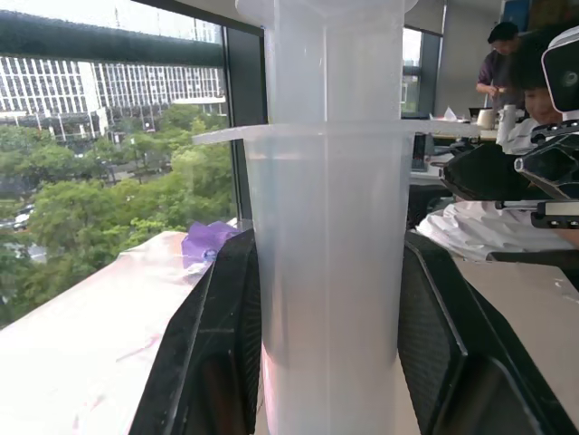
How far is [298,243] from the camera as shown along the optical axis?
0.240ft

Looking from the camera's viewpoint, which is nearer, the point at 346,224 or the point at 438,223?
the point at 346,224

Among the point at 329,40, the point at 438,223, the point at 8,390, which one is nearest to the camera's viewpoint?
the point at 329,40

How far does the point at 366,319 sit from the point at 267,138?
4.4cm

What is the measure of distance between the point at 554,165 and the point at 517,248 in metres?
0.885

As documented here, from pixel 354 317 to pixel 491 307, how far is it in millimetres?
27

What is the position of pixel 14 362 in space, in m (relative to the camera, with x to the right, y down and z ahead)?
(-0.284, 0.148, 0.361)

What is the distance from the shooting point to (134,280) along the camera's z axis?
20.55 inches

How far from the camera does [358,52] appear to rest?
0.224 feet

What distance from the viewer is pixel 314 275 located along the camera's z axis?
0.075 m

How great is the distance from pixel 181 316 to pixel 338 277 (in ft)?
0.105

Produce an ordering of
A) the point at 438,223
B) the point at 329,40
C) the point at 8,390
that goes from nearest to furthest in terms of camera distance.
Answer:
the point at 329,40 < the point at 8,390 < the point at 438,223

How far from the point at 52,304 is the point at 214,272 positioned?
50.0cm

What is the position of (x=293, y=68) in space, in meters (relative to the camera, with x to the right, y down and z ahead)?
(0.001, -0.030, 0.071)

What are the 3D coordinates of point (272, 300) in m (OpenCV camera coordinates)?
(-0.004, 0.019, 0.081)

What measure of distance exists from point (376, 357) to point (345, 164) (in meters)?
0.046

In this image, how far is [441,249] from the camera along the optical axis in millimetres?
77

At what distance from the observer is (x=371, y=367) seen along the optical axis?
0.271ft

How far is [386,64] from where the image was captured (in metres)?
0.070

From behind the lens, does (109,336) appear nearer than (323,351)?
No

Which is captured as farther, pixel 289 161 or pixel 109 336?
pixel 109 336

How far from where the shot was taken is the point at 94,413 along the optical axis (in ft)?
0.999

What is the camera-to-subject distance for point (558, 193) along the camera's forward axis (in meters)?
0.152
